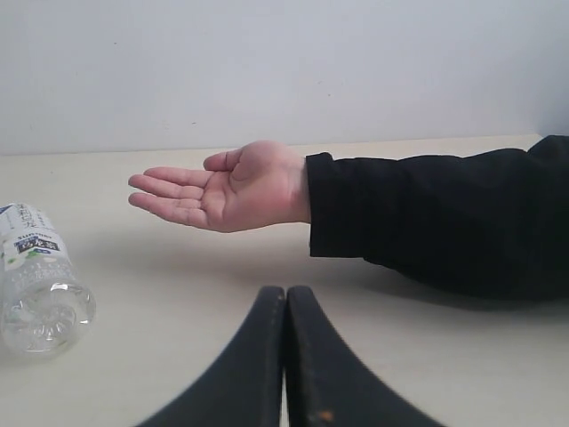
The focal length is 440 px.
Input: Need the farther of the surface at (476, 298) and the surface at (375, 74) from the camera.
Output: surface at (375, 74)
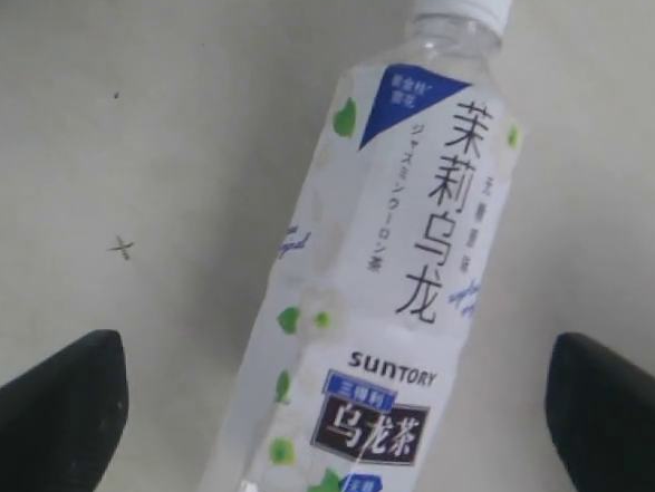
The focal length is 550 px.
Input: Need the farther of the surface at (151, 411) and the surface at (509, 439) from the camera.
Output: surface at (509, 439)
